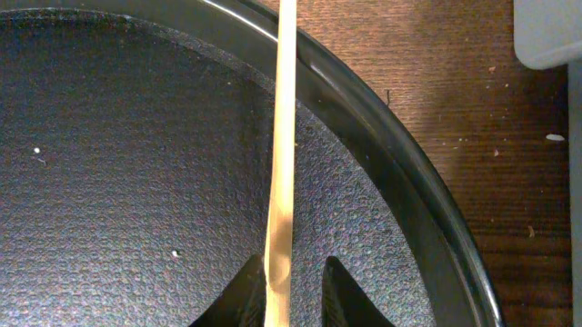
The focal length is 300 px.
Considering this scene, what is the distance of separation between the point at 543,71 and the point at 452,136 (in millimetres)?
43

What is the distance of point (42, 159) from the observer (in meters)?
0.122

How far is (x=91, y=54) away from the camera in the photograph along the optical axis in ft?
0.398

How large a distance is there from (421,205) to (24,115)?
0.162 metres

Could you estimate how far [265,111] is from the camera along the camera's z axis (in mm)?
117

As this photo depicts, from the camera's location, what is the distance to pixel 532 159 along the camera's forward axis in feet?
0.376

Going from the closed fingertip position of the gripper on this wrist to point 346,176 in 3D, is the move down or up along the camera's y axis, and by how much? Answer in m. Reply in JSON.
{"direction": "up", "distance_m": 0.030}

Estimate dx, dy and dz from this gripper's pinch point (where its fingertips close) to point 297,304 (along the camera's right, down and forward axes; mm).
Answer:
(4, 20, 19)

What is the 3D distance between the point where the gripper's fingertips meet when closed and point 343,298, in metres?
0.032

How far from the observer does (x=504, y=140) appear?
11.5 cm

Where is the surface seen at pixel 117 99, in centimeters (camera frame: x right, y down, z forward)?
(-7.0, -2.6, 12.1)

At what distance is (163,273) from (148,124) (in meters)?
0.061

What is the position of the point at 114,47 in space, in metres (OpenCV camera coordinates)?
(-0.072, -0.048, 0.121)

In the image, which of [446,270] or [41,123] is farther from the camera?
[41,123]

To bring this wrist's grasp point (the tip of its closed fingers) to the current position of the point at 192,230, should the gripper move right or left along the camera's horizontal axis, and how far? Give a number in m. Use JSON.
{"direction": "left", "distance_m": 0.038}

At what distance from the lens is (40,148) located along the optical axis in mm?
122

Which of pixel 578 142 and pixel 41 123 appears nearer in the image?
pixel 578 142

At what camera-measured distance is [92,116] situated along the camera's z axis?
121mm

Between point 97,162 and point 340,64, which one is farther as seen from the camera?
point 97,162

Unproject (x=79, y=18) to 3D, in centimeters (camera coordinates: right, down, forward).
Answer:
(-8.5, -5.9, 11.8)

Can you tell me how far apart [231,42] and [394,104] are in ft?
0.222

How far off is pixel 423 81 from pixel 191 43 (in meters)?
0.094

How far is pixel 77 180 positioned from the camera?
0.121 metres

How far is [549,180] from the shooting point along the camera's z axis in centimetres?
11.4

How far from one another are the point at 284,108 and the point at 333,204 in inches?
1.64
